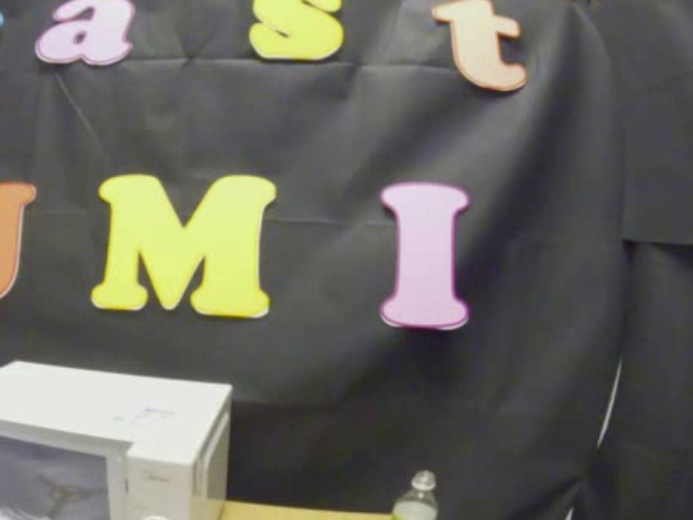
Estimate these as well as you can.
Q1. Compute the depth of the point at column 398, row 300 in camera coordinates. [metres] Use a full sentence.
A1. The point at column 398, row 300 appears at a camera distance of 0.930 metres.

Q2. Give me the depth of the point at column 418, row 297. [metres] Use a full sentence.
A2. In camera coordinates, the point at column 418, row 297 has a depth of 0.932 metres.

Q3. From where this photo was taken, how far away is the point at column 25, row 357 in metres? Use a full sentence.
A3. The distance between the camera and the point at column 25, row 357 comes out to 0.871 metres.

Q4. Guess how far the point at column 94, row 393 is from the lens. [metres] Use a full sentence.
A4. The point at column 94, row 393 is at a depth of 0.664 metres.

Q5. How far is the point at column 400, row 225 from where the picture was taken in metres? Use a full sentence.
A5. In camera coordinates, the point at column 400, row 225 has a depth of 0.934 metres.

Q6. How distant is the point at column 25, row 357 from the point at column 151, row 226 in metres? Use a full sentence.
A6. From the point at column 151, row 226 to the point at column 25, row 357 it is 0.434 metres.

Q7. What's the camera's distance to the point at column 151, row 226 in metres? Use a full sentence.
A7. The point at column 151, row 226 sits 0.928 metres from the camera.

